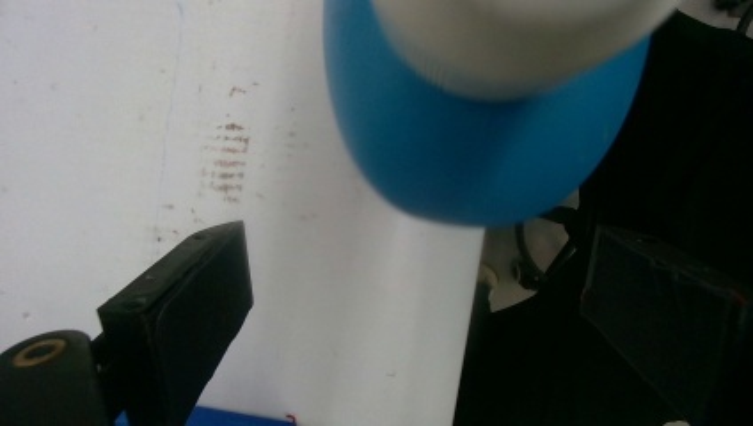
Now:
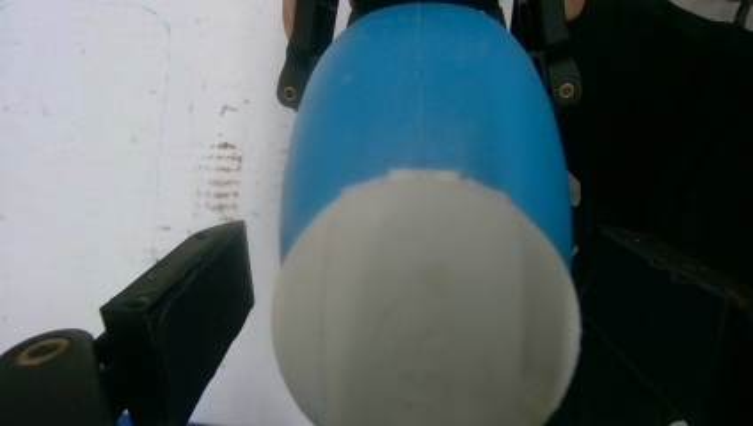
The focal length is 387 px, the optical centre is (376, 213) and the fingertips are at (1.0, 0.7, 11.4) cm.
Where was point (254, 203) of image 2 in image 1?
[259, 184]
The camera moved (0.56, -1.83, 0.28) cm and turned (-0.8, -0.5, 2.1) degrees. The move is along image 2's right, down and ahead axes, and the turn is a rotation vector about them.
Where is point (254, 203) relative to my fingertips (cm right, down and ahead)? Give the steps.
Same point in image 1: (259, 184)
Lens distortion: small
Without the rotation = (259, 184) rotated by (0.8, 0.5, -2.1) degrees = (261, 183)
Shift in y = 183 - 203 = -20 px
Pixels from centre = 183 - 213 = -30 px
Depth = (focal length · move down - pixels from centre · move ahead) / shift = (387 · (-1.83) - (-30) · 0.28) / (-20) = (-708.21 - (-8.4)) / (-20) = -699.81 / (-20) = 35.0 cm
Right of the camera = (x - centre x) · depth / focal length = (254 - 376) · 35.0 / 387 = -11.0 cm
Down from the camera = (y - centre y) · depth / focal length = (203 - 213) · 35.0 / 387 = -0.9 cm
Offset = (right, down, depth) - fingertips = (-11.0, -0.9, 35.0) - (1.0, 0.7, 11.4) = (-12.0, -1.6, 23.6) cm
Between the fingers? no
